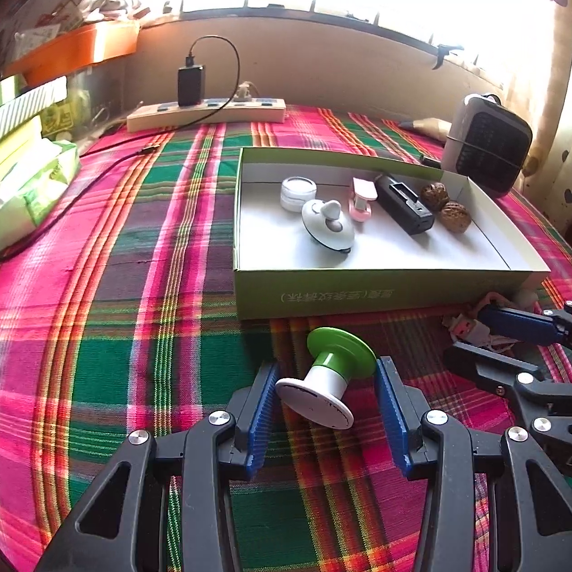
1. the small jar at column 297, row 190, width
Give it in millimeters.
Close to 26 mm.
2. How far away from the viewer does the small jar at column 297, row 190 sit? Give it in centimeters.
About 19.6 cm.
